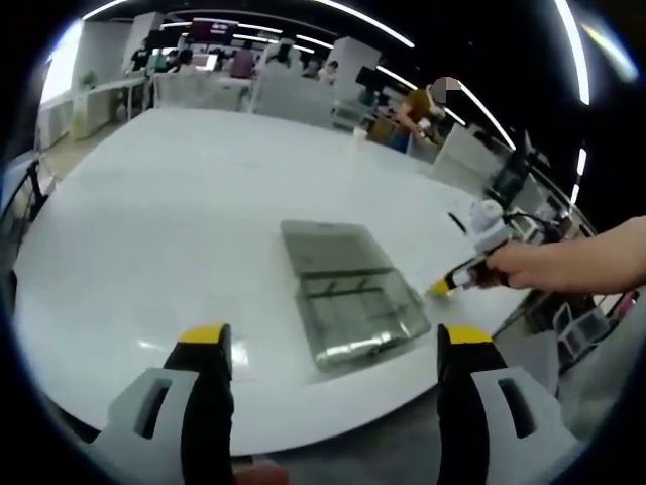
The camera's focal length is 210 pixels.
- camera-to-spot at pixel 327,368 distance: 221 mm
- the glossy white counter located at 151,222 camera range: 266 mm
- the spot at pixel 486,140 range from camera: 4111 mm
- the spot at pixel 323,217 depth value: 447 mm
